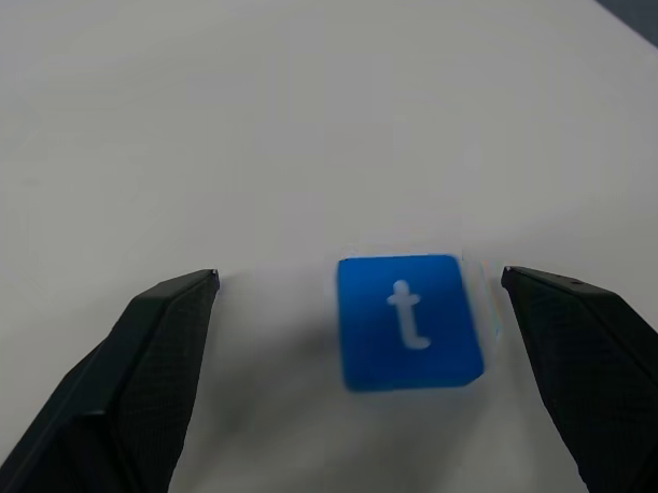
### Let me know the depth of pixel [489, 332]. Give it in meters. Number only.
0.108

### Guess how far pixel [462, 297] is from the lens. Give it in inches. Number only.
3.9

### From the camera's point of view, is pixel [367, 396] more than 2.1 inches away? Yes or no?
yes

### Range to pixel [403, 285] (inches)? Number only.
4.0

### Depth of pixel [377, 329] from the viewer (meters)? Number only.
0.094

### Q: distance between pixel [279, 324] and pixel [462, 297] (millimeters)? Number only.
44

